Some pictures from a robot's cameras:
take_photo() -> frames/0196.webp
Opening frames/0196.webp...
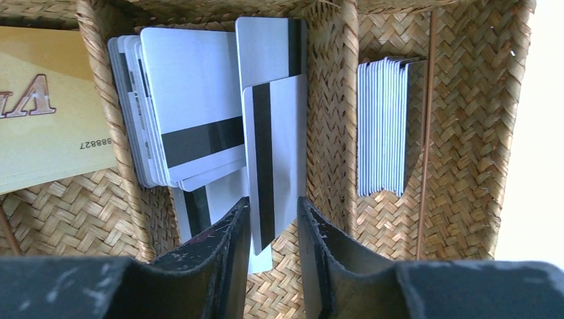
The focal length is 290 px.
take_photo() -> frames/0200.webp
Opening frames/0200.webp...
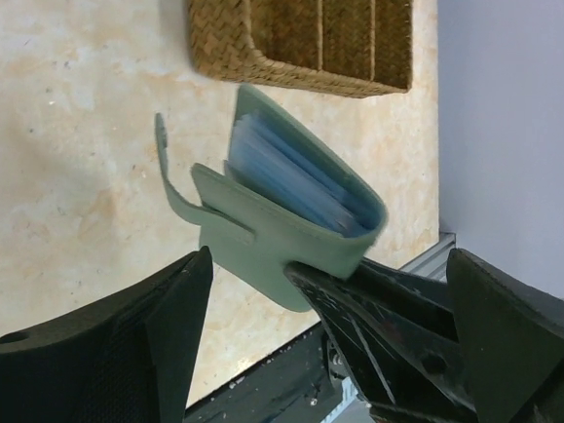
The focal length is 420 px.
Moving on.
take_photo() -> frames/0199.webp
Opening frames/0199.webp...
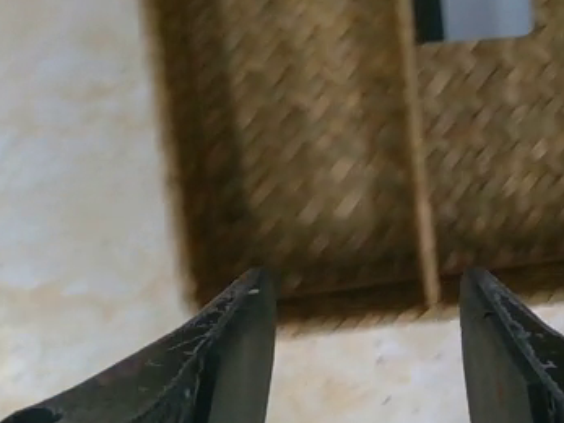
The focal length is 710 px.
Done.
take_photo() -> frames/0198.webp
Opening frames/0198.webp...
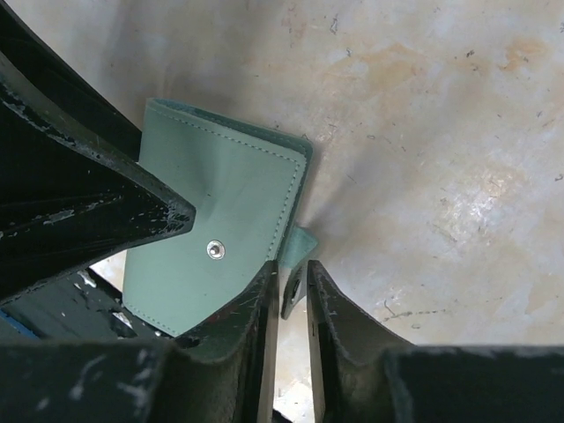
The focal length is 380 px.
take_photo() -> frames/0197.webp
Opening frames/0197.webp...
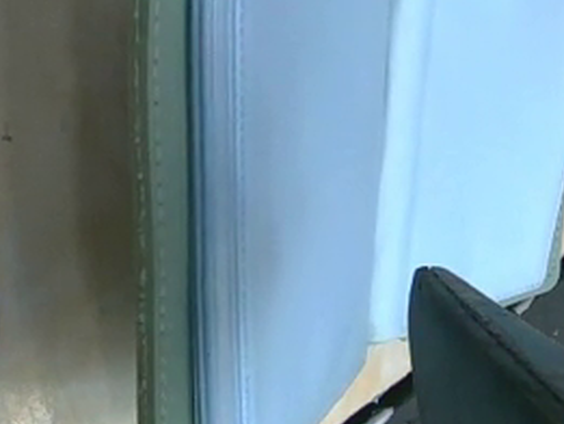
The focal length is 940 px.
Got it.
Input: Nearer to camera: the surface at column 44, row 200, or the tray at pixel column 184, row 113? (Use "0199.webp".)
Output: the tray at pixel column 184, row 113
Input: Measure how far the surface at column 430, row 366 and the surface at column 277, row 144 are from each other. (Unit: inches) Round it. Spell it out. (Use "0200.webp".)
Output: four inches
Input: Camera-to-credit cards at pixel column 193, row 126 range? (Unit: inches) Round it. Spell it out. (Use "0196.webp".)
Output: four inches
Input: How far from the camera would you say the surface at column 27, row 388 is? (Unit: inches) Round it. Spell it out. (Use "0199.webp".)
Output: twelve inches
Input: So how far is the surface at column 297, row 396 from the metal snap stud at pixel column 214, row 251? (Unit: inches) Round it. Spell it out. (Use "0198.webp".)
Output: four inches
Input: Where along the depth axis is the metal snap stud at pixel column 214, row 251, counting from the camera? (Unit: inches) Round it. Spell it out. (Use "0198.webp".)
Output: seven inches
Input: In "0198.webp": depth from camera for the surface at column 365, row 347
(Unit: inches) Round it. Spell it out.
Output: three inches
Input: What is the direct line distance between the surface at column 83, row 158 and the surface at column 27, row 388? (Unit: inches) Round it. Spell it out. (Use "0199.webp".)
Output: four inches
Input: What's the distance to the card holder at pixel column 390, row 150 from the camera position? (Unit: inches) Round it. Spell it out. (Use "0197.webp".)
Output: eight inches
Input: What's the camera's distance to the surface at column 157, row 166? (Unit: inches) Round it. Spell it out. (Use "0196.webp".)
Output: four inches
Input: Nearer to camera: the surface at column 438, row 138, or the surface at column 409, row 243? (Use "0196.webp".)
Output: the surface at column 438, row 138
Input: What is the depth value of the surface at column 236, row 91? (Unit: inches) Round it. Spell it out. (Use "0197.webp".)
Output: six inches
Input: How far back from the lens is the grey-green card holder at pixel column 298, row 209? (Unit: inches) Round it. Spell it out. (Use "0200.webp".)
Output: seven inches
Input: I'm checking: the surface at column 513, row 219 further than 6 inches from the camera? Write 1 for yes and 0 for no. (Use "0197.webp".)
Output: 1
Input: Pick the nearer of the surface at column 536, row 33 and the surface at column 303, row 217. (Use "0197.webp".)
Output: the surface at column 303, row 217
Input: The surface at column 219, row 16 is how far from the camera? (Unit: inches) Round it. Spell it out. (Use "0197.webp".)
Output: five inches
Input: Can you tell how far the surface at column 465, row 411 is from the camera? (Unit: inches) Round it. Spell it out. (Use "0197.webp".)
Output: five inches
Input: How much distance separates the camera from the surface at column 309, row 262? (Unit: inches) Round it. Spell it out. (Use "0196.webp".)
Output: four inches
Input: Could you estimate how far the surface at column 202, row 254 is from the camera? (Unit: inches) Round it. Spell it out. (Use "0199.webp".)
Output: eleven inches
